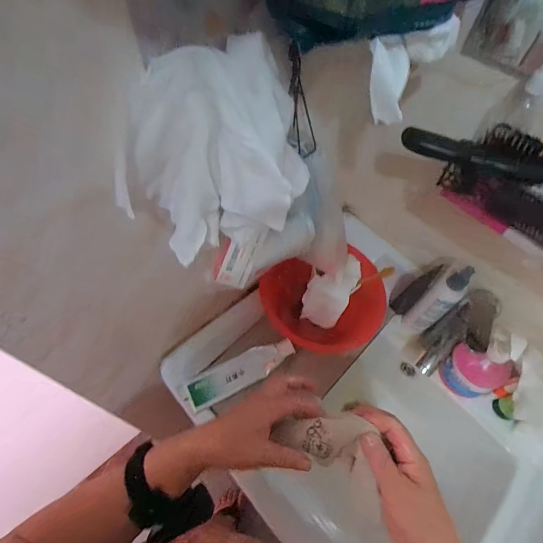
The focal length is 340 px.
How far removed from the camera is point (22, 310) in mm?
318

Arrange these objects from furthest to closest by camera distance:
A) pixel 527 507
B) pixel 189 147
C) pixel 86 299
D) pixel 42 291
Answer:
1. pixel 527 507
2. pixel 86 299
3. pixel 42 291
4. pixel 189 147

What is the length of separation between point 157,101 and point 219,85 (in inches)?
1.94

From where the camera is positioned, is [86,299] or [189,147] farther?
[86,299]

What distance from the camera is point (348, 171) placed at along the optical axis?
2.002ft

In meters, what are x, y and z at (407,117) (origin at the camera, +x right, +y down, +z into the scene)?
(0.199, -0.226, 0.501)

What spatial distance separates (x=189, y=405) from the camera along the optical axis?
0.526 meters

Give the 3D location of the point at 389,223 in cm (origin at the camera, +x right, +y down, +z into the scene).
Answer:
(21.7, -8.9, 63.0)

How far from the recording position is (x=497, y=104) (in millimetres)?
418

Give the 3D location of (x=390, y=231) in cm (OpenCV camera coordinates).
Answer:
(22.1, -7.5, 63.4)

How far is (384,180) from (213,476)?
53.9 cm

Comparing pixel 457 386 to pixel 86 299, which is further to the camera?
pixel 457 386

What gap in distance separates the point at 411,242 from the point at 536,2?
0.351 metres

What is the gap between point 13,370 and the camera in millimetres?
1196

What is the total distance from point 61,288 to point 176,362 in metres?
0.264

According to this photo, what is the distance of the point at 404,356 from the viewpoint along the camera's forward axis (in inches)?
25.65

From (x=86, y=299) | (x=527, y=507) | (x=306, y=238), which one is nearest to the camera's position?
(x=86, y=299)

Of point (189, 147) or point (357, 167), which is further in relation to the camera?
point (357, 167)

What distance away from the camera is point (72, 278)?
0.343 metres

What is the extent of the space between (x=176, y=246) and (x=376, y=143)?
1.340 feet

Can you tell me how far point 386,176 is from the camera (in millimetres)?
592

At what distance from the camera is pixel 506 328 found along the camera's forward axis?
0.544 m

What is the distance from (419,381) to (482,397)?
103mm
